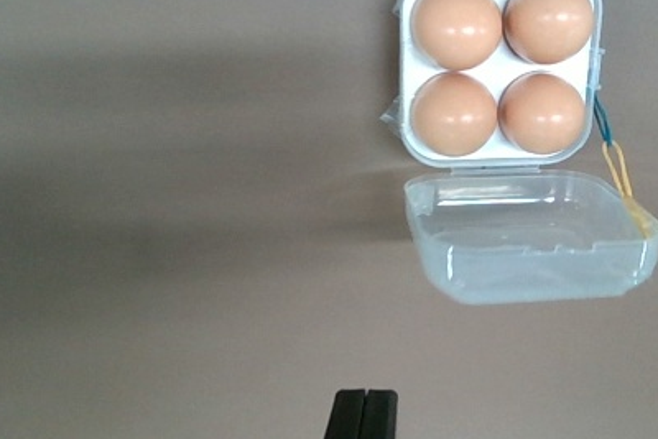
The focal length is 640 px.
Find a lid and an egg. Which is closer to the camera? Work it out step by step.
Lid: pixel (535, 240), depth ≈ 25.9 cm
Egg: pixel (550, 15), depth ≈ 29.8 cm
Comparison: 25.9 < 29.8
Answer: lid
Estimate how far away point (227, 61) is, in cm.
33.7
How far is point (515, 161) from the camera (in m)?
0.33
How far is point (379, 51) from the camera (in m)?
0.34
